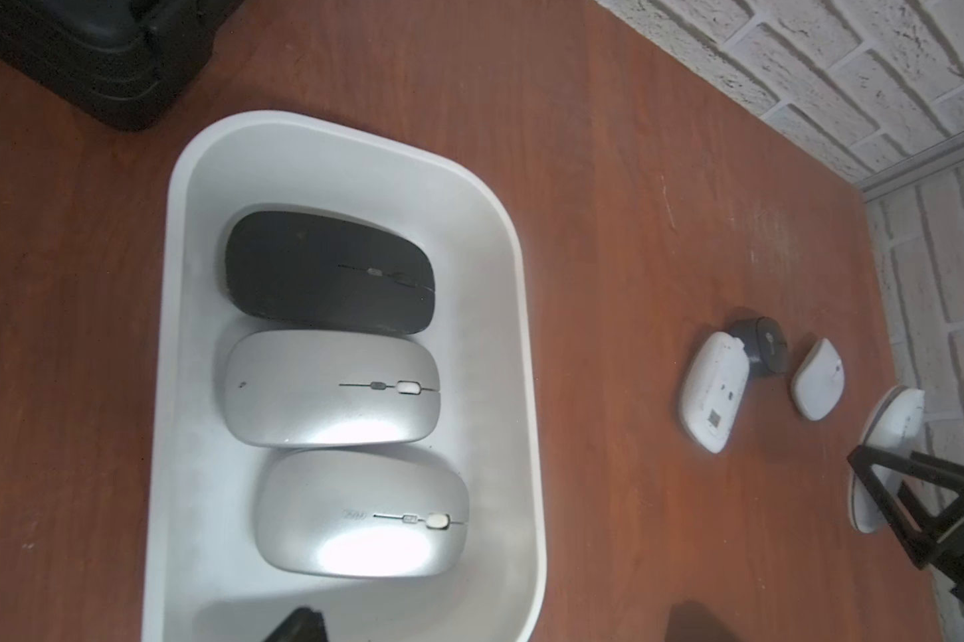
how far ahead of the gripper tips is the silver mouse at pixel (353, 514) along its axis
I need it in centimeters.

10 centimeters.

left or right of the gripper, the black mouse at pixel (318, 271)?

Left.

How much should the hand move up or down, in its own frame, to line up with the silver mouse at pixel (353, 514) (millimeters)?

Down: 73 millimeters.

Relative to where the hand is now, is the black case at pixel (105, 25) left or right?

Left.

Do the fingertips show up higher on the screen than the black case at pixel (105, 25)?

No.

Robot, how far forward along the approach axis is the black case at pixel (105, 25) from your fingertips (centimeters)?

15 centimeters.

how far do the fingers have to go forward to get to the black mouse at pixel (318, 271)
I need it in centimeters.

17 centimeters.

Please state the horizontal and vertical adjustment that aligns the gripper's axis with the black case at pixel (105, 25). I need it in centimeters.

Left: 15 centimeters, then up: 12 centimeters.

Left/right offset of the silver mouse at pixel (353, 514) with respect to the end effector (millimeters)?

Left: 72 millimeters.

